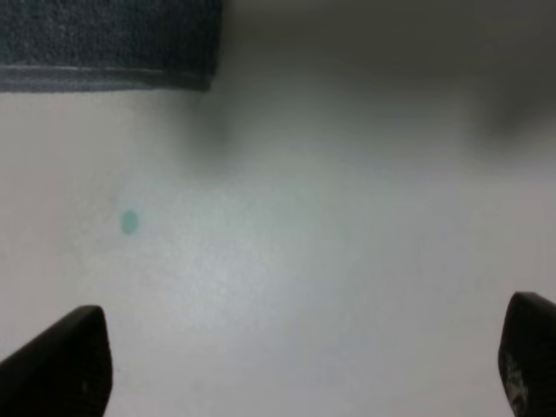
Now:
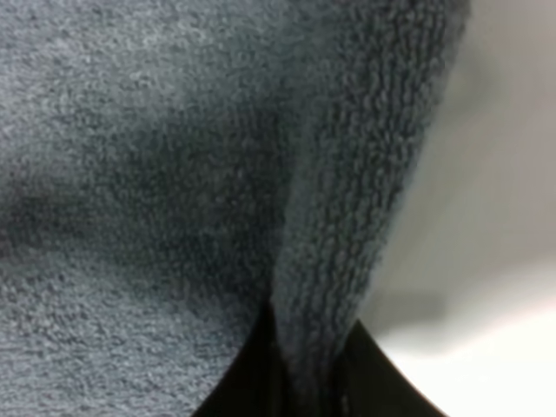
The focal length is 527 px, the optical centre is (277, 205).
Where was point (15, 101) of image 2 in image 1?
out of view
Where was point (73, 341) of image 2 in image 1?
out of view
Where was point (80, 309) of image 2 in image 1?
out of view
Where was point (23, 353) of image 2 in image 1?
out of view
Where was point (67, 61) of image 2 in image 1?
out of view
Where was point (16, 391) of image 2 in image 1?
out of view
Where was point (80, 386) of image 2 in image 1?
out of view
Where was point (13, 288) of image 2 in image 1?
out of view
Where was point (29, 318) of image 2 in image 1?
out of view
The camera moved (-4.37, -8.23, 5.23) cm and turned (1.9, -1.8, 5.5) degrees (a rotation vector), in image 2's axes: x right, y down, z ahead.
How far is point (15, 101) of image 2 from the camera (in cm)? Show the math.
In image 1: out of view, so can't triangulate
Depth by eye: about 11.3 cm
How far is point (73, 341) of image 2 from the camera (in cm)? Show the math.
In image 1: out of view, so can't triangulate
Depth by eye: about 12.2 cm
